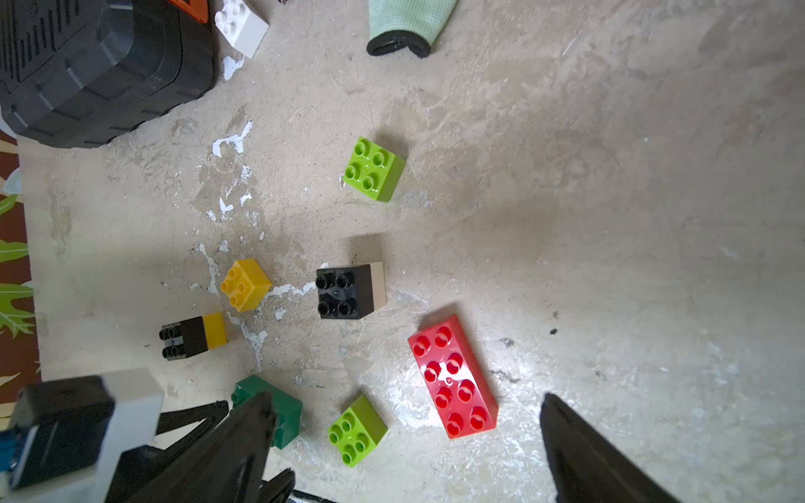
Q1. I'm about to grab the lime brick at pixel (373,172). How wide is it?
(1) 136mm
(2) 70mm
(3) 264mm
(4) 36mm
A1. 4

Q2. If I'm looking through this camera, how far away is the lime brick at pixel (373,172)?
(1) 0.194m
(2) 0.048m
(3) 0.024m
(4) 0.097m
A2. 1

